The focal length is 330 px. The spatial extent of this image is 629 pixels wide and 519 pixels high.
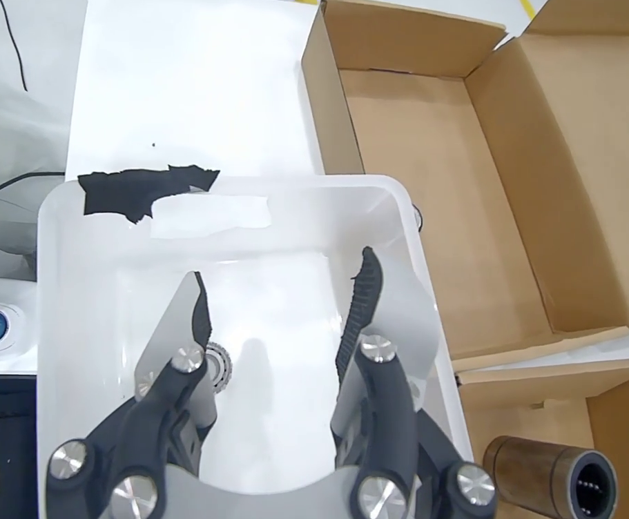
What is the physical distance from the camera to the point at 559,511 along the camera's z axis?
205mm

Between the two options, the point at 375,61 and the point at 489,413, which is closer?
the point at 489,413

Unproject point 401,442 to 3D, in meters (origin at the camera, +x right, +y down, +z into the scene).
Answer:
(0.017, 0.037, 0.067)

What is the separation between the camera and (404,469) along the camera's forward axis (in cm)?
6.2

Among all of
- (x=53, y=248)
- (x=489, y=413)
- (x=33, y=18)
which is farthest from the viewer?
(x=33, y=18)

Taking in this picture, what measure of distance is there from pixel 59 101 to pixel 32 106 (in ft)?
2.000

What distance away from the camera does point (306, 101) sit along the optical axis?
1.078ft

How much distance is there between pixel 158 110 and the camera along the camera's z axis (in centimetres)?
27.9

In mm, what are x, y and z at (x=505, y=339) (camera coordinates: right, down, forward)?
(169, 71, 306)

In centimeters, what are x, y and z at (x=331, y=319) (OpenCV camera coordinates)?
(1.2, 4.8, 26.5)

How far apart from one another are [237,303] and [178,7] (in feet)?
1.013

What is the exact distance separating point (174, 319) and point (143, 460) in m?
0.044

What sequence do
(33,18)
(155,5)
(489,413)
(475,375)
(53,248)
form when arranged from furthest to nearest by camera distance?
(33,18) → (155,5) → (489,413) → (475,375) → (53,248)

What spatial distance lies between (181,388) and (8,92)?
1.637ft

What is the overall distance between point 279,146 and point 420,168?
0.141 meters

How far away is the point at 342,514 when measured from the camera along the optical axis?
0.179 feet

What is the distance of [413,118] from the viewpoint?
359 mm

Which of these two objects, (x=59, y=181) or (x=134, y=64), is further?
(x=59, y=181)

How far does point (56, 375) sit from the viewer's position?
123 millimetres

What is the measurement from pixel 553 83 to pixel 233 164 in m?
0.322

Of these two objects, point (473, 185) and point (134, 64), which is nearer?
point (134, 64)

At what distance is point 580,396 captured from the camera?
299 millimetres

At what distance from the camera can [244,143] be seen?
0.964ft
